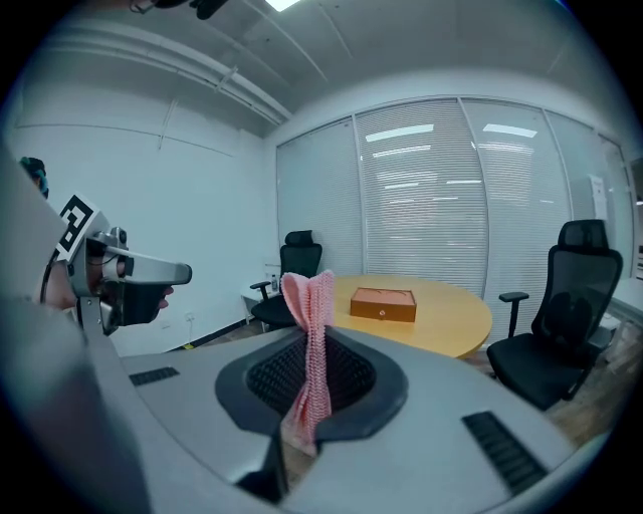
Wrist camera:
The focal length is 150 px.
Between the spot at pixel x=317, y=372 and the spot at pixel x=446, y=323, the greater distance from the camera belongs to the spot at pixel x=446, y=323.
Between the spot at pixel x=449, y=190 and the spot at pixel x=234, y=154, the one that lies farther from the camera is the spot at pixel x=234, y=154.
When the spot at pixel x=419, y=146 and the spot at pixel x=281, y=248 are compared by camera distance, the farther is the spot at pixel x=281, y=248.
The photo places the spot at pixel x=287, y=124 at a depth of 68.0 inches.
The vector from the spot at pixel x=234, y=154 to the spot at pixel x=419, y=146 has a length of 81.7 inches.
The segment joining the spot at pixel x=317, y=372 and the spot at pixel x=281, y=248 has a length of 68.0 inches.
